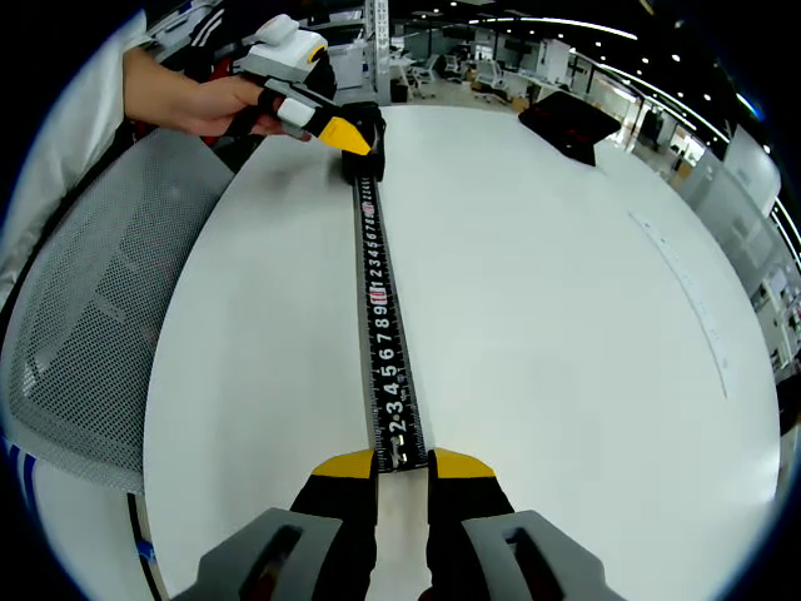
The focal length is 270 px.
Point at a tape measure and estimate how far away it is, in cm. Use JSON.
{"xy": [398, 443], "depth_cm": 11.2}
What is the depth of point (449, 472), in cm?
8.4
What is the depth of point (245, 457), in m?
0.121
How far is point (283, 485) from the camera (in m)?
0.115
